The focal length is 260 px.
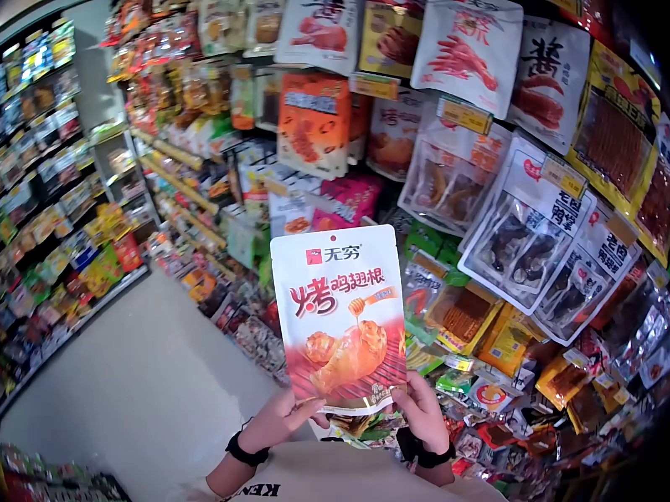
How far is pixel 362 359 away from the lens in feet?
0.97

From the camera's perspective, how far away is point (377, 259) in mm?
346

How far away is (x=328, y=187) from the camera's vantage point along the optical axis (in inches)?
27.66

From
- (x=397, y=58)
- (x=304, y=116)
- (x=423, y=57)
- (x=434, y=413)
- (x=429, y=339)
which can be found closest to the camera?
(x=434, y=413)

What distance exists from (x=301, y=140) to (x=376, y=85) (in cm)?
25.9

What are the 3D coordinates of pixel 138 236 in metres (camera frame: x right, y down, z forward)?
(-1.567, -0.111, 1.614)

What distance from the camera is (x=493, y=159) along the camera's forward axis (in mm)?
414

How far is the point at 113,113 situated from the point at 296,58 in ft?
5.15

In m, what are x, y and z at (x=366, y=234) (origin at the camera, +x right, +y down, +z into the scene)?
(0.043, -0.022, 0.348)

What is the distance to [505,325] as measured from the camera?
1.868 ft

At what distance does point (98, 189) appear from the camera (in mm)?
1119

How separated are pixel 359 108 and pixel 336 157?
155 mm

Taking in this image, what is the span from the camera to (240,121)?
725mm

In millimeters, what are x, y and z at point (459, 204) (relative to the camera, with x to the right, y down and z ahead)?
(275, -98, 509)

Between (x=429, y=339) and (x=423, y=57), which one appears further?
(x=429, y=339)

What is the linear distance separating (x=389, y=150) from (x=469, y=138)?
246mm

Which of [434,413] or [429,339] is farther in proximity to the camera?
[429,339]

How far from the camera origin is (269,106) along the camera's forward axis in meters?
0.64

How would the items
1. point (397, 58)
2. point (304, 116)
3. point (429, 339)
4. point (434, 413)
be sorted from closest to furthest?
point (434, 413) < point (397, 58) < point (304, 116) < point (429, 339)

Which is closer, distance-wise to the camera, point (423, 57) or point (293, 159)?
point (423, 57)

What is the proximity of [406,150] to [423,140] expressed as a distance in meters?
0.13

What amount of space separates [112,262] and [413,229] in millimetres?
2039

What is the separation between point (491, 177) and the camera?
434mm
